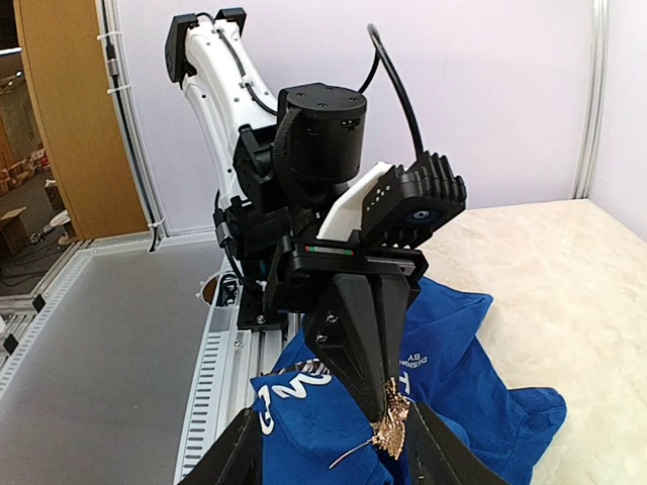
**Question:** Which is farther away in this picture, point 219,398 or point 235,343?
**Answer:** point 235,343

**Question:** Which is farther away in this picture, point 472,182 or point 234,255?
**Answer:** point 472,182

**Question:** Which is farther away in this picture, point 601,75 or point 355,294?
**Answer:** point 601,75

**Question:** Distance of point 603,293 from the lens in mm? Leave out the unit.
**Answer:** 416

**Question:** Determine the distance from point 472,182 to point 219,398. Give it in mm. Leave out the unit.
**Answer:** 643

